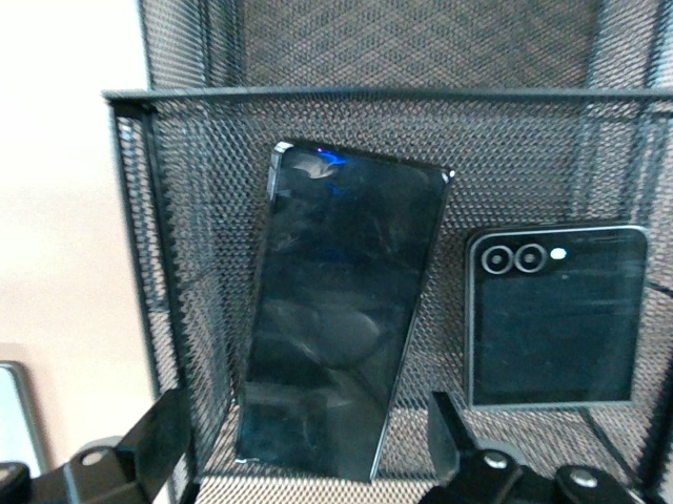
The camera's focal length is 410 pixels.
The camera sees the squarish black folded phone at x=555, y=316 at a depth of 6.7 inches.
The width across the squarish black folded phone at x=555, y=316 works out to 2.8 inches.
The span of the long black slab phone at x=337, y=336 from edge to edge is 2.7 inches.
